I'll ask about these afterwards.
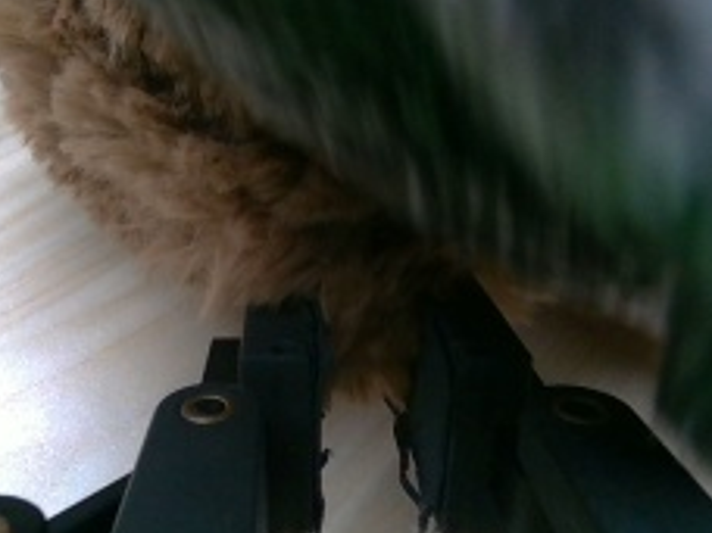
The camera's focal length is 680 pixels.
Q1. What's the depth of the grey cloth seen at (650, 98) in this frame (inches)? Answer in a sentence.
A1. The depth is 2.6 inches.

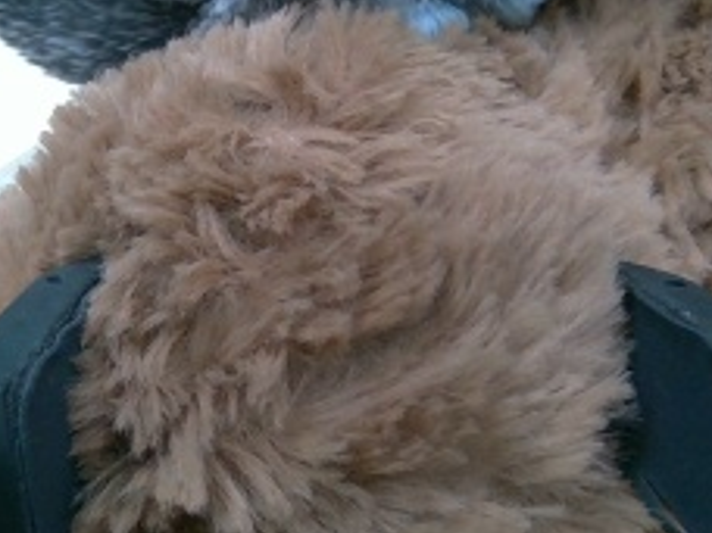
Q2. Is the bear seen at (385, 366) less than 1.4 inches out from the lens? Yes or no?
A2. No

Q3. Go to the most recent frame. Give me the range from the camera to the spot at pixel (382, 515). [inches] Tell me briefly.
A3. About 2.7 inches.

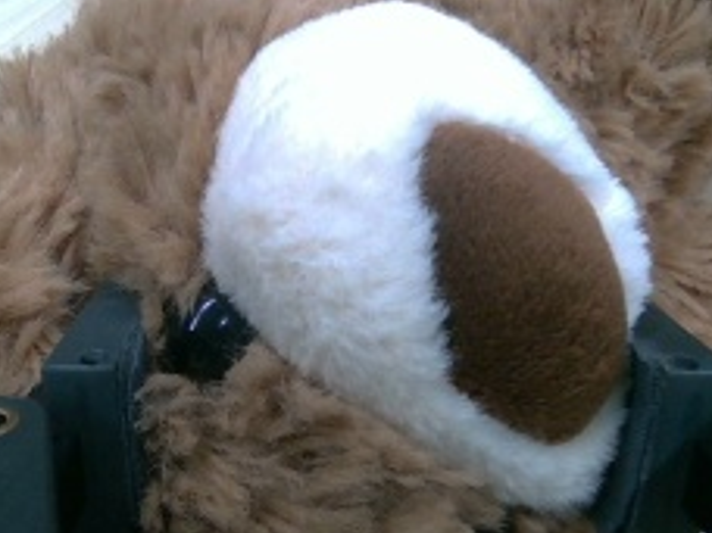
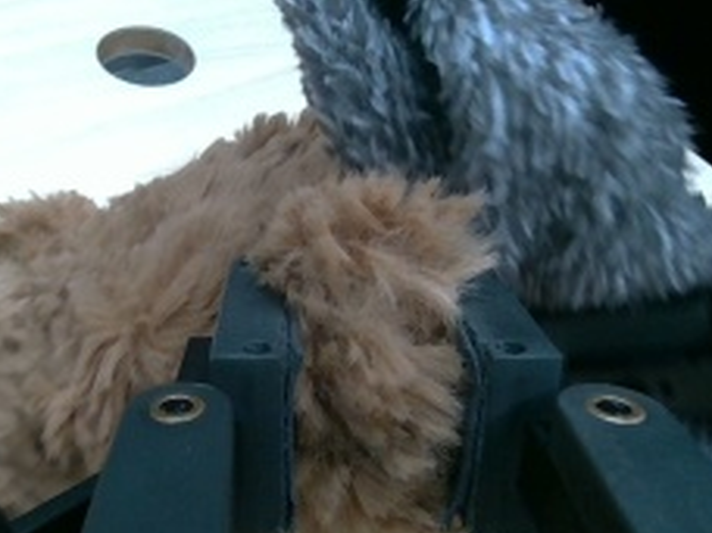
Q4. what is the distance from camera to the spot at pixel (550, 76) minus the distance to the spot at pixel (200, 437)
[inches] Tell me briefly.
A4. by 1.7 inches

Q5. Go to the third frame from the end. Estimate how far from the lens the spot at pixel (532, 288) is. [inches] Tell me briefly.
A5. Somewhere near 3.3 inches.

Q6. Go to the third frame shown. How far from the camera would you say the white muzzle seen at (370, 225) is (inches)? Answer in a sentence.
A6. The white muzzle seen at (370, 225) sits about 2.7 inches away.

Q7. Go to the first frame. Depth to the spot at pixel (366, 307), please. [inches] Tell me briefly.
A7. 3.7 inches, roughly.

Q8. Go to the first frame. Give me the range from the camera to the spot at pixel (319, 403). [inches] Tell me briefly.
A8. Roughly 3.3 inches from the viewpoint.

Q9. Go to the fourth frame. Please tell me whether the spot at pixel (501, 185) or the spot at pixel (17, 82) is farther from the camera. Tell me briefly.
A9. Probably the spot at pixel (17, 82).

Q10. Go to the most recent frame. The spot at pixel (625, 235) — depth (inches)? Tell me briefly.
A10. Roughly 4.3 inches from the viewpoint.

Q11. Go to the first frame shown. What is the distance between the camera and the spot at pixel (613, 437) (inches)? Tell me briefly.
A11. Depth: 2.8 inches.

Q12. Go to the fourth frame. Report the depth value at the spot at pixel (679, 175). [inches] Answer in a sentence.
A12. I'd say 4.4 inches.

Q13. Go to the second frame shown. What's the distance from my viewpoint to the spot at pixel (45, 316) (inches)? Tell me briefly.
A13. Close to 2.9 inches.

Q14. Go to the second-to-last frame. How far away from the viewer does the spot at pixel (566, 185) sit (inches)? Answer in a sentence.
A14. That's 2.8 inches.

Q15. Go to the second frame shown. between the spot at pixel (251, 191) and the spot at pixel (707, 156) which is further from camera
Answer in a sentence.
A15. The spot at pixel (707, 156) is the more distant one.

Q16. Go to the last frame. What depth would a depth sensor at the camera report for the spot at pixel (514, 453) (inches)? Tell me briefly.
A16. Looks like 3.1 inches.

